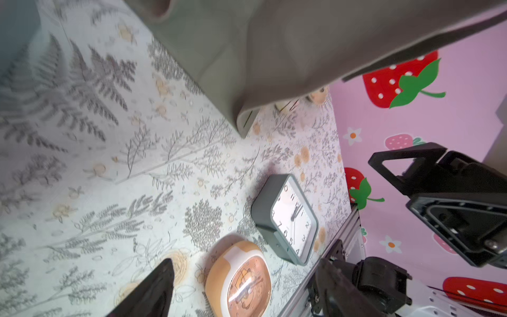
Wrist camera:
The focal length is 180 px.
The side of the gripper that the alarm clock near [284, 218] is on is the right.
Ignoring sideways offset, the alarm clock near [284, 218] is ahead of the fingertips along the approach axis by 169mm.
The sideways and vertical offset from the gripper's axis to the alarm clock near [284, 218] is 62mm right and 128mm down.
